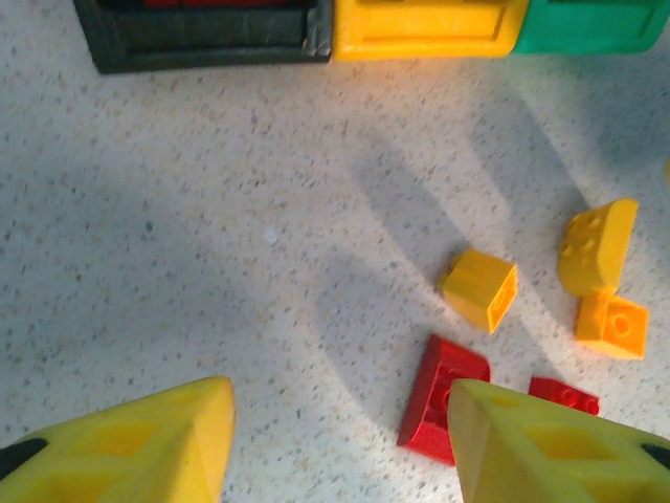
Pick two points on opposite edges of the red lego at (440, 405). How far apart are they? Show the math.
Real span ≈ 5.8 cm
Edges: (422, 453), (464, 348)
Span in pixels = √((464 - 422)² + (453 - 348)²) = 113 px
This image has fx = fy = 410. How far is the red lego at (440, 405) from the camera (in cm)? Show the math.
Distance from the camera = focal length × real span / span in pixels = 410 × 5.8 / 113 = 21.0 cm
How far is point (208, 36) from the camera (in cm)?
20.3
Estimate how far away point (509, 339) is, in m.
0.247
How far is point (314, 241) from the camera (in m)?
0.232
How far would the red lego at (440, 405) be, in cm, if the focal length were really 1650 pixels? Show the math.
Distance from the camera = focal length × real span / span in pixels = 1650 × 5.8 / 113 = 84.7 cm
